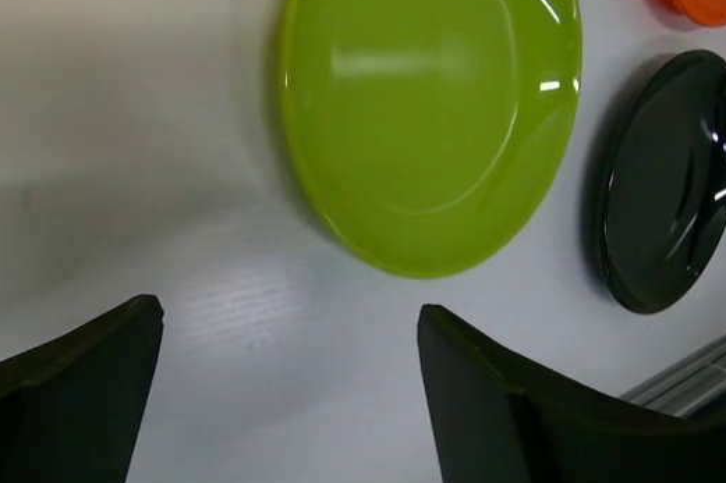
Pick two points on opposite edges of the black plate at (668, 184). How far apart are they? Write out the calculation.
Physical size ≈ 14.6 cm
Opposite edges: (639, 312), (699, 50)
Size in the image = √((699 - 639)² + (312 - 50)²) = 269 px
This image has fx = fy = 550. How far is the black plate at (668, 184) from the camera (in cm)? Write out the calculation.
Distance = focal length · physical size / size in the image = 550 · 14.6 / 269 = 29.9 cm
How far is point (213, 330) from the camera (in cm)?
18.7
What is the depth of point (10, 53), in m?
0.138
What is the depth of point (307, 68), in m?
0.178
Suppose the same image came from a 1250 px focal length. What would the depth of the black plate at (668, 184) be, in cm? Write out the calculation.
Distance = focal length · physical size / size in the image = 1250 · 14.6 / 269 = 67.8 cm
